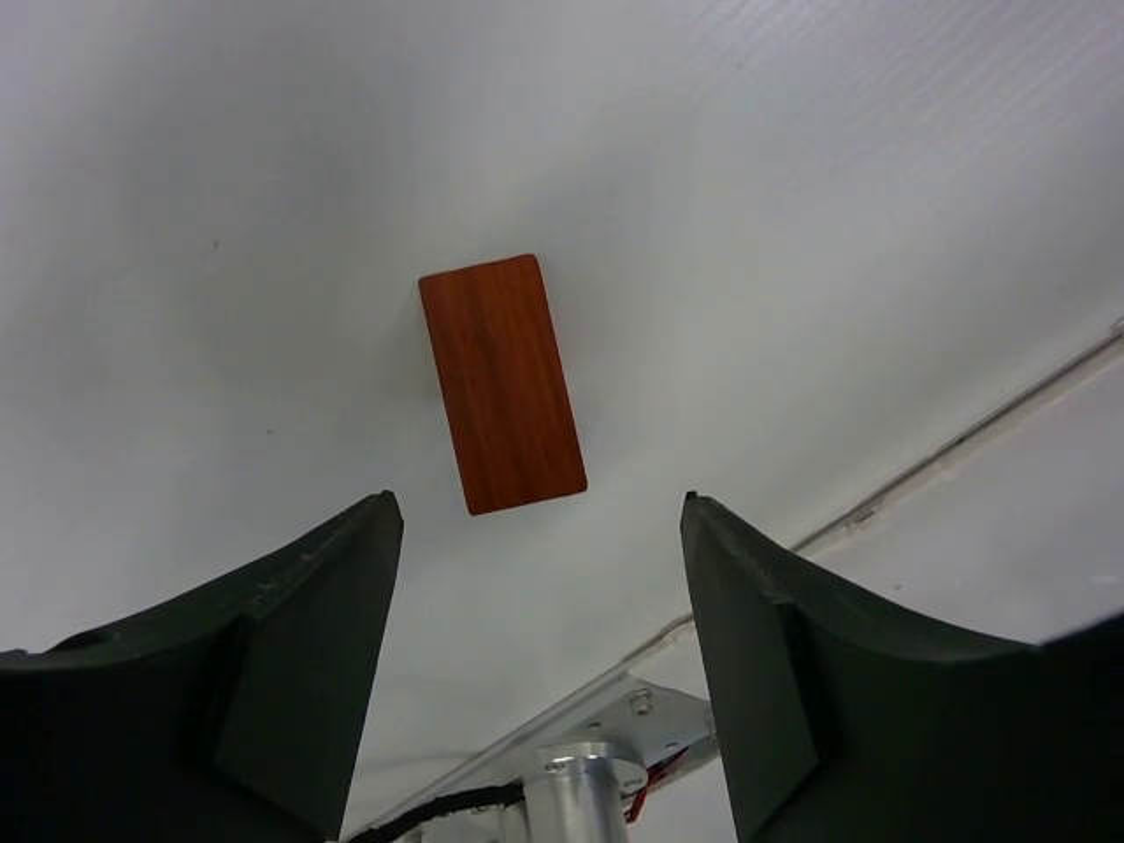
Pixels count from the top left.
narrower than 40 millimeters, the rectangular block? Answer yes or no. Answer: yes
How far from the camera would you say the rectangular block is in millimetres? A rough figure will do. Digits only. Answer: 168
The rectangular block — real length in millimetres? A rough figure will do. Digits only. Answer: 59
